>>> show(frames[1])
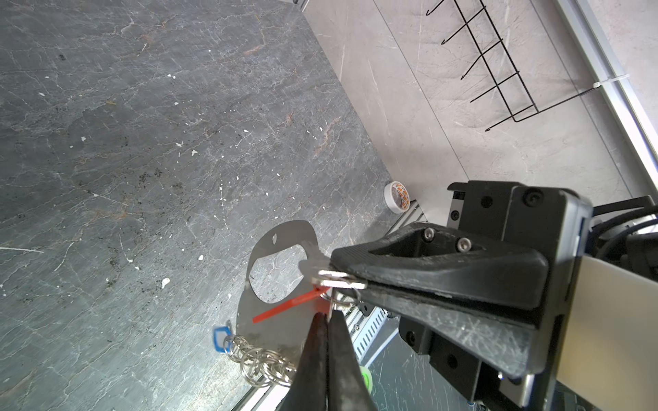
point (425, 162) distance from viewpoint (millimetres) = 717
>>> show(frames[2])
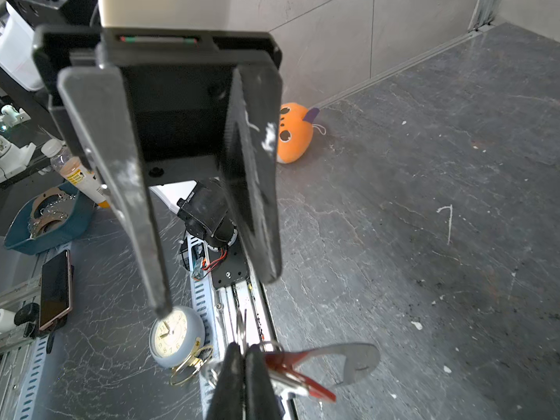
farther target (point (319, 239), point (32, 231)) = point (32, 231)
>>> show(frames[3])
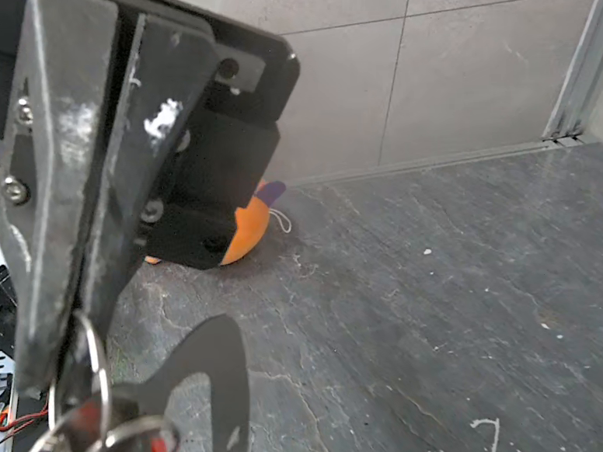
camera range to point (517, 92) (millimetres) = 896
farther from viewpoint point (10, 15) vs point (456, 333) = point (456, 333)
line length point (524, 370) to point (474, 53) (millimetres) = 446
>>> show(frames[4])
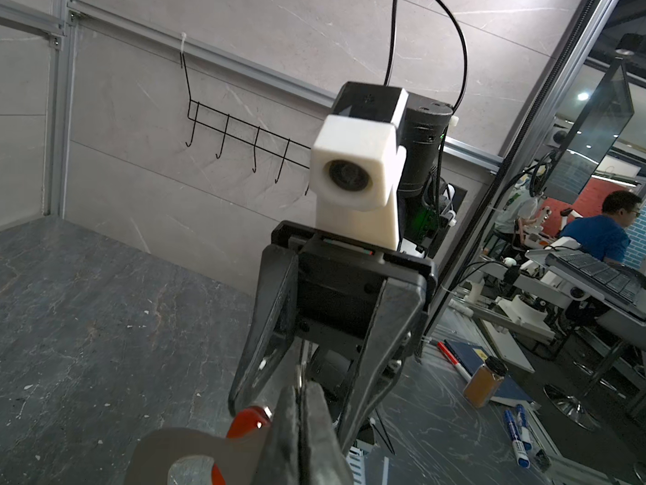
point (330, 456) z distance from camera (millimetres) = 72
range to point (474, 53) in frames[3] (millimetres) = 830
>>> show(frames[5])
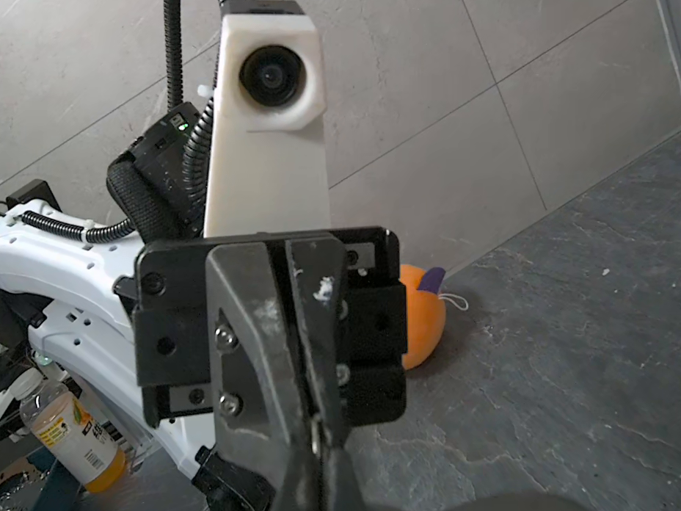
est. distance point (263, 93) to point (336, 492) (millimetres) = 113
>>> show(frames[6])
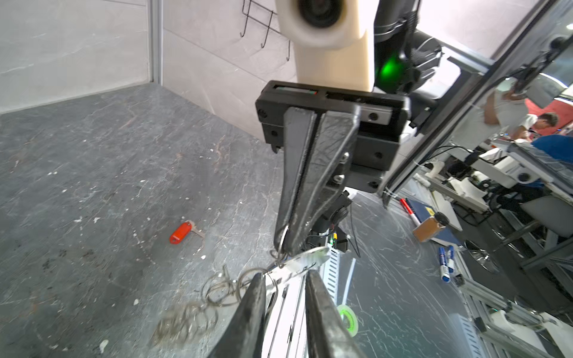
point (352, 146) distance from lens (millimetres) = 129
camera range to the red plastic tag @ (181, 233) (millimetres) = 404
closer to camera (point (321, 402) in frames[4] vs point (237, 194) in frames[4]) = point (321, 402) in frames[4]
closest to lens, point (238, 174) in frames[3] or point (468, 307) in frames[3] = point (238, 174) in frames[3]
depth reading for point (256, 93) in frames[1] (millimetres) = 522
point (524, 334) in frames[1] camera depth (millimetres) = 85
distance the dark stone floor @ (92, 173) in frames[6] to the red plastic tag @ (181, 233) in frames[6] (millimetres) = 232
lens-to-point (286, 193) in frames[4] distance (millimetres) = 751
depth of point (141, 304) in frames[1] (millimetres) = 301
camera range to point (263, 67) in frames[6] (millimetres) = 705
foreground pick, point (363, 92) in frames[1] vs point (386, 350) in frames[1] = point (386, 350) in frames[1]
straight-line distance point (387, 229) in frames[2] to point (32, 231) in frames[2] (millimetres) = 896
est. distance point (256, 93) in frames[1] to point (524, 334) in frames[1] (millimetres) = 562
